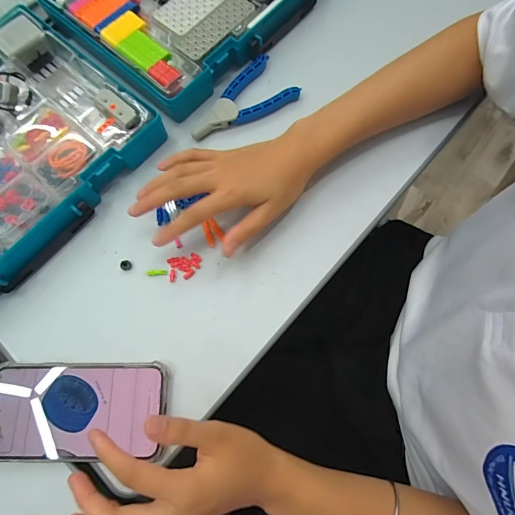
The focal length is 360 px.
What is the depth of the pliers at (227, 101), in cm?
41.0
